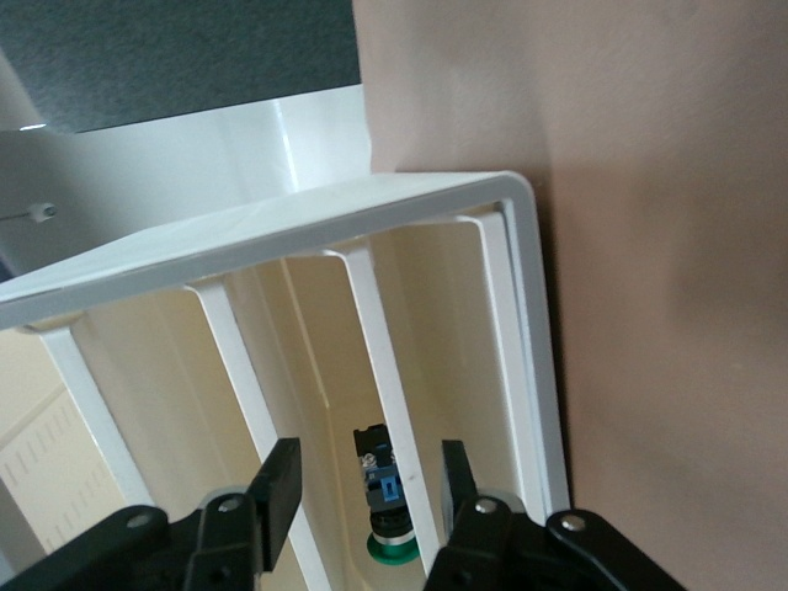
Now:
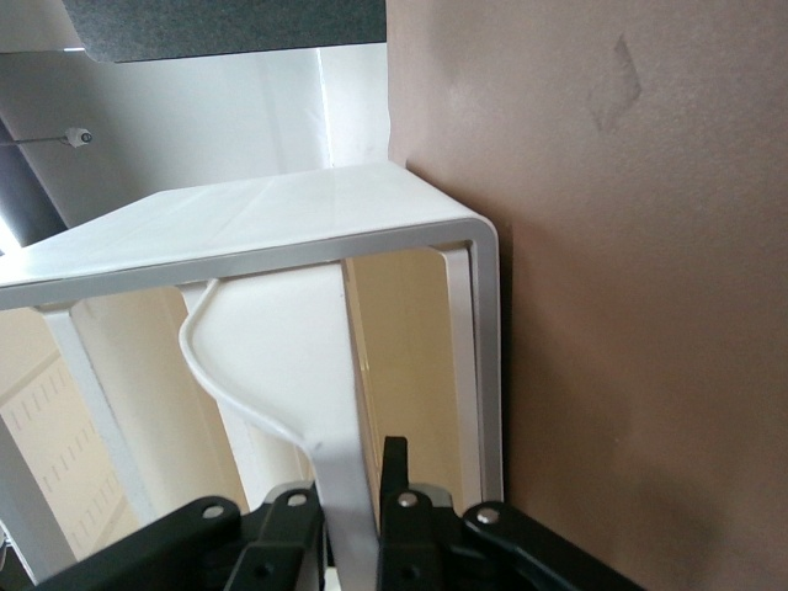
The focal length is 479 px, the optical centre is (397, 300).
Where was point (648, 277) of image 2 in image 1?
[762, 156]
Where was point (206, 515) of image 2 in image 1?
on the gripper
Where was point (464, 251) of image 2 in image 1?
[498, 214]
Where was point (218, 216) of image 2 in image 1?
[218, 227]
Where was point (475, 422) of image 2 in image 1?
[528, 407]
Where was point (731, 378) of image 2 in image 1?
out of view
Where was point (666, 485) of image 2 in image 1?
out of view
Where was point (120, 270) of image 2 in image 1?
[126, 272]
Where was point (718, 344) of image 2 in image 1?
out of view
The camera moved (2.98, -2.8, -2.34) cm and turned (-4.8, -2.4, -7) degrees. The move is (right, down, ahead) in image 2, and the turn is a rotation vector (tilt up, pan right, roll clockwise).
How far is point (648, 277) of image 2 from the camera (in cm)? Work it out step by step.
In image 1: (762, 156)
Lens distortion: small
Corrected for the turn = (762, 156) rotated by (4.8, 2.4, 7) degrees = (823, 155)
Disparity in x = 823 - 648 = 175 px
Pixels from centre = 823 - 397 = 426 px
Depth = (focal length · move right - pixels from centre · move ahead) / disparity = (479 · 2.98 - 426 · (-2.34)) / 175 = (1427.42 - (-996.84)) / 175 = 2424.26 / 175 = 13.9 cm
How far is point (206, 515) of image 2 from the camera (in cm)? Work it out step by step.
In image 1: it moves with the camera, so can't triangulate
Depth ≈ 10.9 cm
